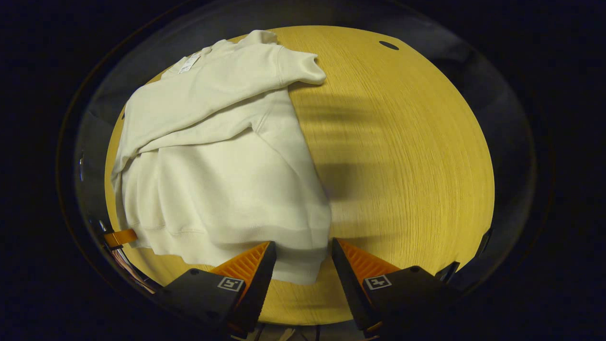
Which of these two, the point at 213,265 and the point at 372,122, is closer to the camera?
the point at 213,265

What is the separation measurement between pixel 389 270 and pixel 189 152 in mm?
225

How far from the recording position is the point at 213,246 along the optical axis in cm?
12.3

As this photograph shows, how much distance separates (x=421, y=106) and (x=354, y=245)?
0.255 metres

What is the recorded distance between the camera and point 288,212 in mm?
135

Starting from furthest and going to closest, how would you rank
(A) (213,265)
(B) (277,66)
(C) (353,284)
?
1. (B) (277,66)
2. (A) (213,265)
3. (C) (353,284)

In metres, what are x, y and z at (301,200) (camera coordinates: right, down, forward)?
(-0.001, 0.031, 0.139)

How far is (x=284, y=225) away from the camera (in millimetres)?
132

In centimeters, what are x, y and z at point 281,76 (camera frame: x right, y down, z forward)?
(-2.6, -13.2, 15.7)

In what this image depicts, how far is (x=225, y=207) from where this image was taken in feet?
0.435

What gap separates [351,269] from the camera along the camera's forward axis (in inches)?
3.20

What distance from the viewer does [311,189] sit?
14.2 centimetres

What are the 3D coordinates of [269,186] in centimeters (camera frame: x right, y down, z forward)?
(-3.1, 1.7, 14.0)

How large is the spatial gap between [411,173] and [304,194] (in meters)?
0.131

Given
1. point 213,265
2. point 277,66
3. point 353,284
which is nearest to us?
point 353,284

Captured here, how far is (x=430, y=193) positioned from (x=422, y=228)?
51 millimetres

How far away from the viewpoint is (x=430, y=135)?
0.542 ft

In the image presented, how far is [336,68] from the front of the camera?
191 mm

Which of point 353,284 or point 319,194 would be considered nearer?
point 353,284

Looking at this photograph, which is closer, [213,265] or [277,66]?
[213,265]

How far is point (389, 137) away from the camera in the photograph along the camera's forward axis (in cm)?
16.3

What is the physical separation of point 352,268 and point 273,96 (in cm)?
20.3

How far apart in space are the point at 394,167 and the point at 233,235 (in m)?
0.190
